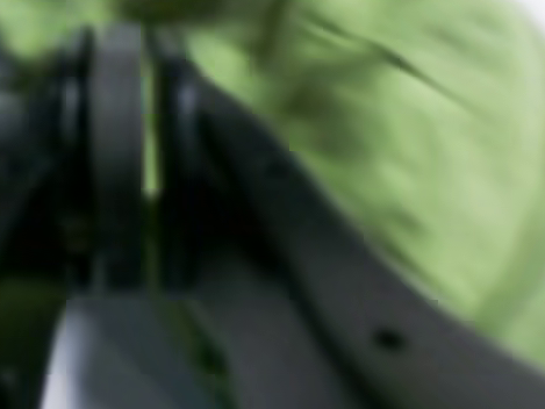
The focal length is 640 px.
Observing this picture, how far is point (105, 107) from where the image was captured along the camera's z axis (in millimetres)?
91

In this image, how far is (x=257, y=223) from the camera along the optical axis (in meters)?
0.075

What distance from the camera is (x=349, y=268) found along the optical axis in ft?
0.234

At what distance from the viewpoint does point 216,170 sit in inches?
3.41

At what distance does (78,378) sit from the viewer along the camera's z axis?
187mm

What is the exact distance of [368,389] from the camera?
56mm

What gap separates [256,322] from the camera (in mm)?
77

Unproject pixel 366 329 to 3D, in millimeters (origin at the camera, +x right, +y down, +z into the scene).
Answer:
(8, 11, 63)

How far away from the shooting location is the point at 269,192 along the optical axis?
0.265 ft

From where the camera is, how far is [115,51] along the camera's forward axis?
3.76 inches
